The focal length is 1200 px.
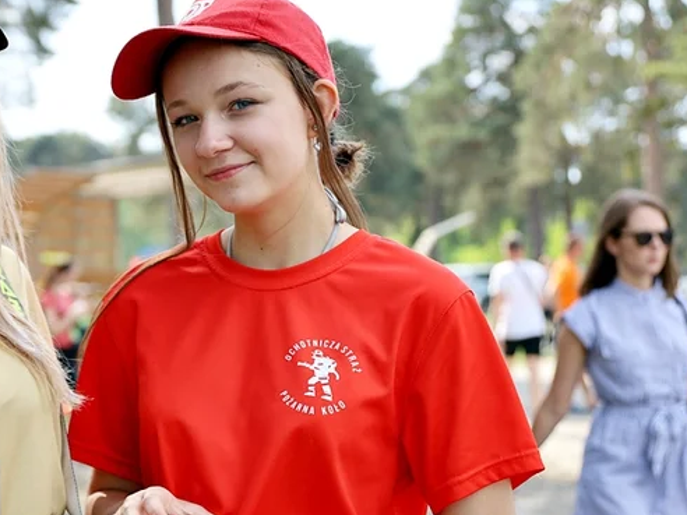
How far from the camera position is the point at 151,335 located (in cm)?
187

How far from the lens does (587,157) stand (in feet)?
148

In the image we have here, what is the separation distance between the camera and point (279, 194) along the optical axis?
6.08 ft

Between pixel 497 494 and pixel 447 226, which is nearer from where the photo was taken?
pixel 497 494

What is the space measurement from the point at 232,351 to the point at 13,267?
59cm

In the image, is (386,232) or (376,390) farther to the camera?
(386,232)

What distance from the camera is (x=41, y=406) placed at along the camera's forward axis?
75.3 inches

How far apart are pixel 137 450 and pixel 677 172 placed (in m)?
52.9

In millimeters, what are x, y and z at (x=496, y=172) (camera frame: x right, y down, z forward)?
(6407, -3598, 52179)

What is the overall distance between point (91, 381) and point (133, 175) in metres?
17.5

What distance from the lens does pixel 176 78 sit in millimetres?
1861

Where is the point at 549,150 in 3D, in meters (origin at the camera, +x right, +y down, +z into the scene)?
(7.20, -3.79, 43.75)

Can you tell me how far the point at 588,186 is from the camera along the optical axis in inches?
1970

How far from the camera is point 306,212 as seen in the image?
192 cm

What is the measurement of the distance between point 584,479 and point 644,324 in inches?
24.3

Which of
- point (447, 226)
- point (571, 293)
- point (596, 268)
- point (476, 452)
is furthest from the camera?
point (447, 226)

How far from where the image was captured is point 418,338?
179cm

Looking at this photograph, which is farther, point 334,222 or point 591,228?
point 591,228

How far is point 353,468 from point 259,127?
0.53 meters

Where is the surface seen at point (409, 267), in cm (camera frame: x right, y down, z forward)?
(10, 2, 185)

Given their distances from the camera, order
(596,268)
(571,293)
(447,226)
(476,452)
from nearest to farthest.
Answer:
(476,452) → (596,268) → (571,293) → (447,226)

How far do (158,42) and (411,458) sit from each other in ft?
2.45

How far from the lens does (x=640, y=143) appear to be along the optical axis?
37.3 meters
